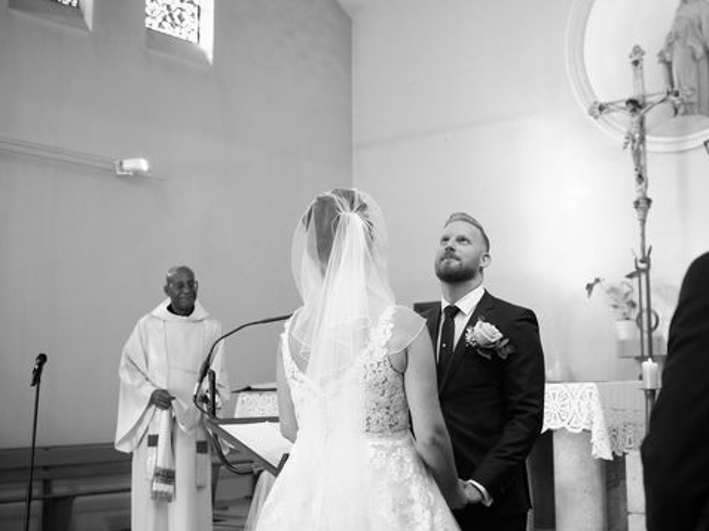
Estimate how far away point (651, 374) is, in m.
5.680
